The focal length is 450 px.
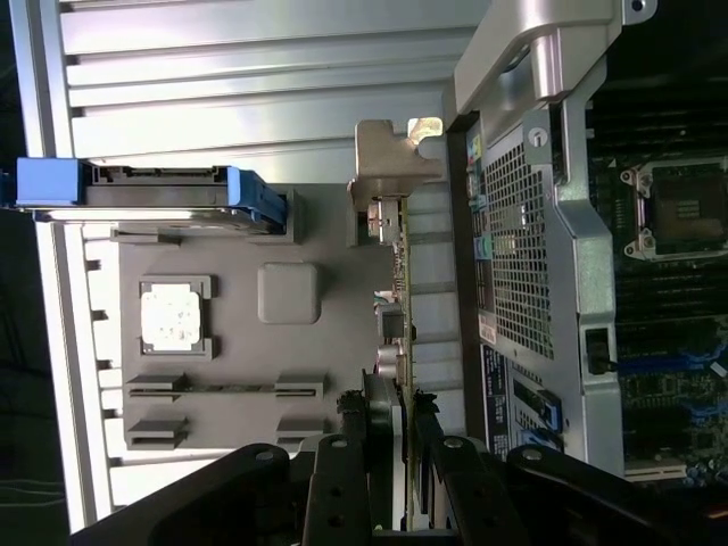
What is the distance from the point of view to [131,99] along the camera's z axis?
348mm

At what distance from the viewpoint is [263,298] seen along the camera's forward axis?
8.25 inches

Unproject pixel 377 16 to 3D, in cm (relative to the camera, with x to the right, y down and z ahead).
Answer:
(1.1, -20.3, 34.5)

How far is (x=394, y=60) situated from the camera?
1.138ft

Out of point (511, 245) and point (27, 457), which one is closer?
point (511, 245)

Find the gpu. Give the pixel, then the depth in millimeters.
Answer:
(400, 308), 157 millimeters

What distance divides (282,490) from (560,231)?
0.525 ft

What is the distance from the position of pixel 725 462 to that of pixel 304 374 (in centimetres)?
33.7

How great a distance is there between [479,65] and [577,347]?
0.159 metres

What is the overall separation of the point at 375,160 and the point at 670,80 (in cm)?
31.1

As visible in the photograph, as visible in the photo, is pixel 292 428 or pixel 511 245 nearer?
pixel 511 245

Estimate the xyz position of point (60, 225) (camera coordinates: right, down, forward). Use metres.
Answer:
(-0.239, -0.042, 0.350)

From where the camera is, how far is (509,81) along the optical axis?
28.9 cm

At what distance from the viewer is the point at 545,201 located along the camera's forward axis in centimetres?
21.0

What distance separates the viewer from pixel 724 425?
13.59 inches

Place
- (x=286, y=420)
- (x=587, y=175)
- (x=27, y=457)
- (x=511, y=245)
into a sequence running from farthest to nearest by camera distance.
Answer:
(x=27, y=457) > (x=286, y=420) > (x=511, y=245) > (x=587, y=175)

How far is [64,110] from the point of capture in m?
0.346

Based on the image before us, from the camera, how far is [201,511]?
8.4 cm
